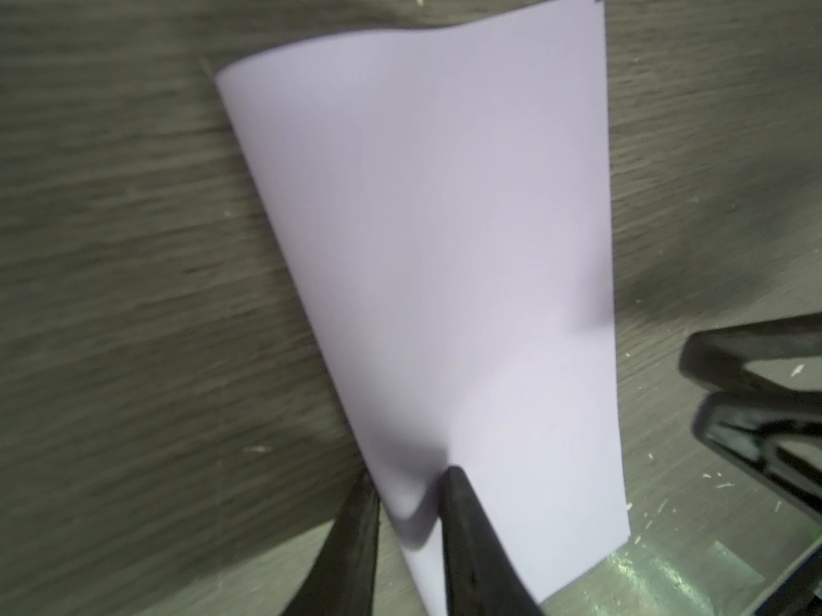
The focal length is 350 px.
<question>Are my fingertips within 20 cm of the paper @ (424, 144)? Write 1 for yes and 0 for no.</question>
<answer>1</answer>
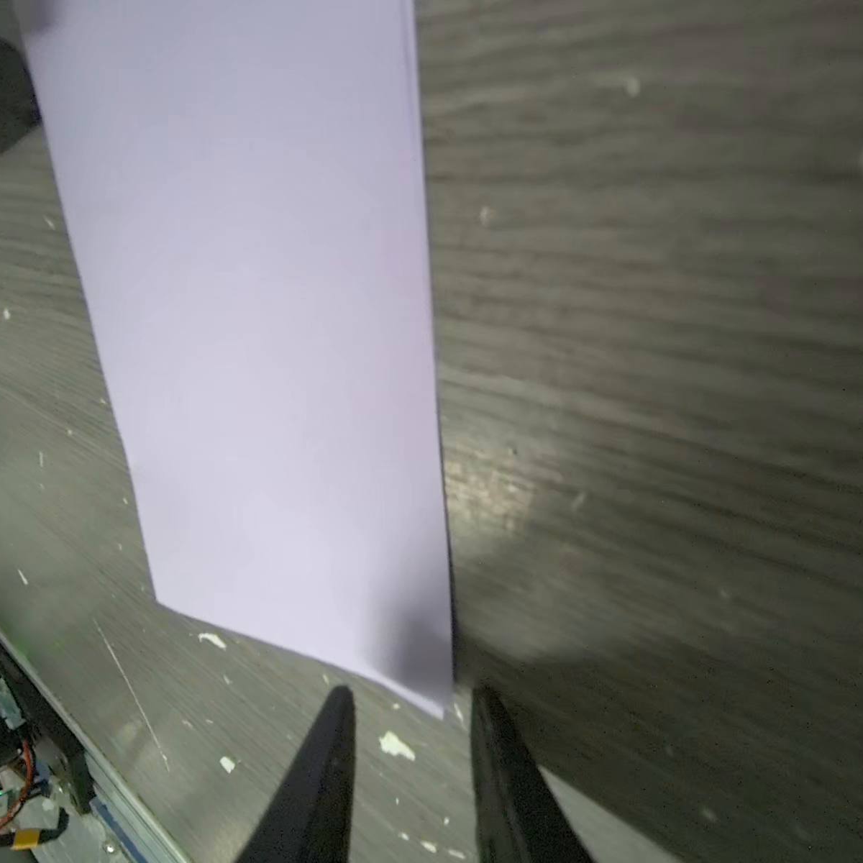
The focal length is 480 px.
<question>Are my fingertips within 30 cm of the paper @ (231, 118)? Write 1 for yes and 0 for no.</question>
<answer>1</answer>
